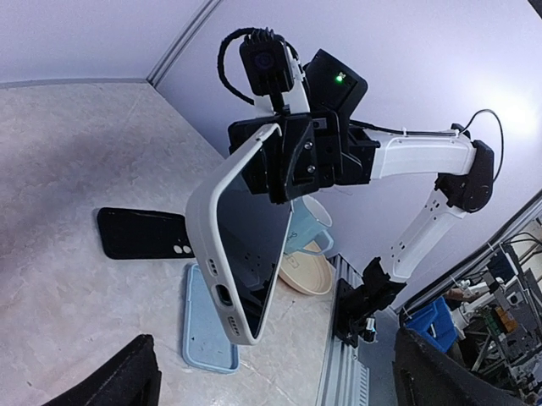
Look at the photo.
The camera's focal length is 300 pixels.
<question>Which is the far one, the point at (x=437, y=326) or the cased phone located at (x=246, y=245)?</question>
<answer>The point at (x=437, y=326) is further away.</answer>
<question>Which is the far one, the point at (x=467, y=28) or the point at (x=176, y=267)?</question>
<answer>The point at (x=467, y=28) is further away.</answer>
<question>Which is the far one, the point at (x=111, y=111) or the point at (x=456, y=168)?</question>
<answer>The point at (x=111, y=111) is further away.</answer>
